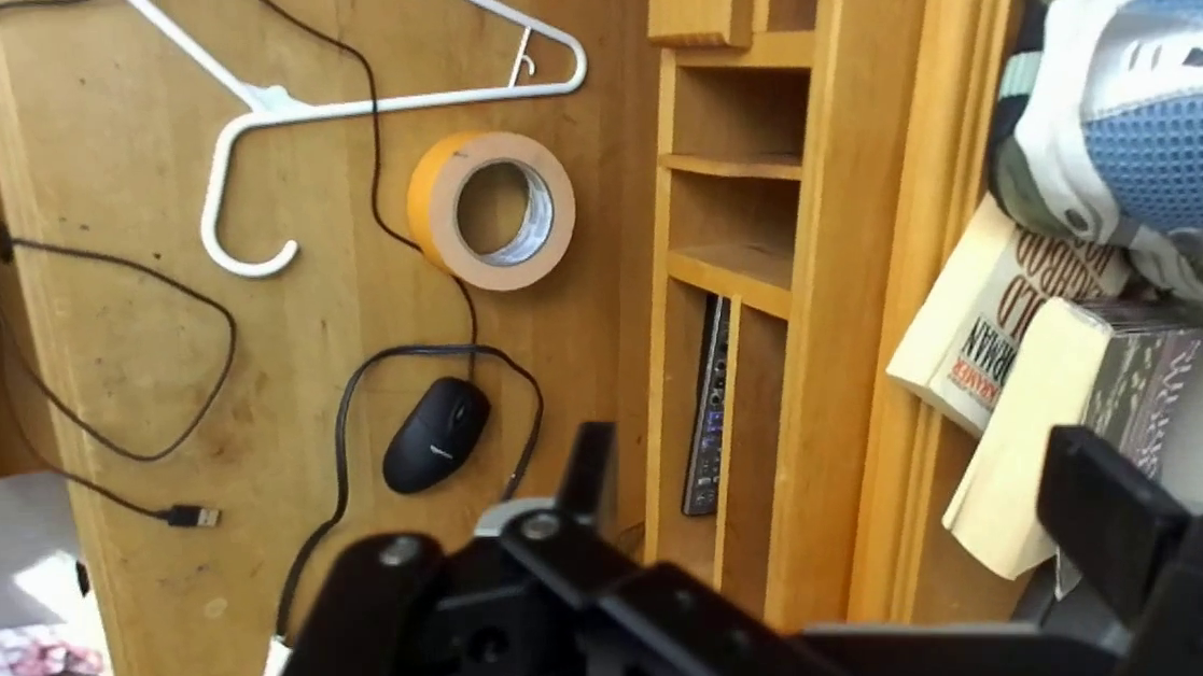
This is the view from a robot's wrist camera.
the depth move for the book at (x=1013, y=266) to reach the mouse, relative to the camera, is farther
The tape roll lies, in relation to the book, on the left side of it in the image.
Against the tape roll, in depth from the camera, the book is closer.
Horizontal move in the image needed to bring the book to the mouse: left.
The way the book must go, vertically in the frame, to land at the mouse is down.
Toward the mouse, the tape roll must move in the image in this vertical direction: down.
